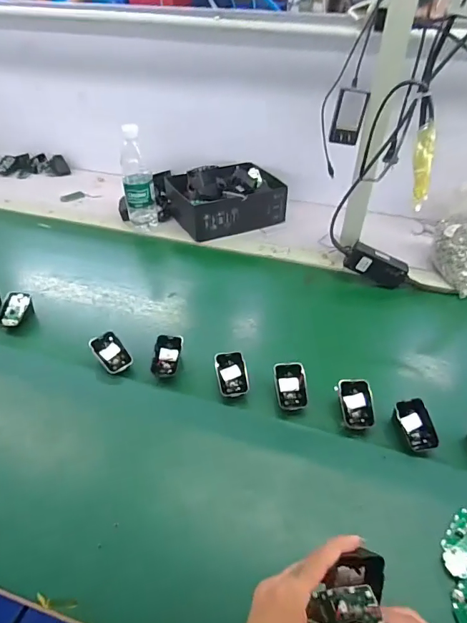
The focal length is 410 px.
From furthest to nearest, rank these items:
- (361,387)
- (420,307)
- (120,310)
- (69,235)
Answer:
(69,235) → (420,307) → (120,310) → (361,387)

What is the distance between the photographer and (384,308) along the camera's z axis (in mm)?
872

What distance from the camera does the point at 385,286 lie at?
0.841m

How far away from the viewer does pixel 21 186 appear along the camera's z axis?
117.5 centimetres

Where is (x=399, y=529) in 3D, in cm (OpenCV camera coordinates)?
(19.5, 25.7, 48.2)

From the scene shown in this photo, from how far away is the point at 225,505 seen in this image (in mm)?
513

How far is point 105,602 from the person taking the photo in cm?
44.4

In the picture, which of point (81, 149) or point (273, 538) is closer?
point (273, 538)

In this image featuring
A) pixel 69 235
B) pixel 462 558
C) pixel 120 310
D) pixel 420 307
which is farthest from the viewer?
pixel 69 235

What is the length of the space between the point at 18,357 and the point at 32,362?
0.027 meters

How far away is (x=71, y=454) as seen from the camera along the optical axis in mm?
571

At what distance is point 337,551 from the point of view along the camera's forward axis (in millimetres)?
339

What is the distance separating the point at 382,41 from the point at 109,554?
799 millimetres

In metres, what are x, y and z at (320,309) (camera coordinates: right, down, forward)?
(0.189, -0.004, 0.902)

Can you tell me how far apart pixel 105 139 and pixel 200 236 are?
520mm

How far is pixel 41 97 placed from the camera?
1206mm

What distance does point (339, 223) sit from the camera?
85.7cm

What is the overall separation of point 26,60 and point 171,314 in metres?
0.932

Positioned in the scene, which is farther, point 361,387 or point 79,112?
point 79,112

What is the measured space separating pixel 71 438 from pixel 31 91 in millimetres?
1076

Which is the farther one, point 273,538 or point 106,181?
point 106,181

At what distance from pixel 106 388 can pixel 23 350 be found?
179 millimetres

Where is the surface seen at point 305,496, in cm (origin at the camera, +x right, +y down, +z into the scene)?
(9.0, 23.2, 51.6)
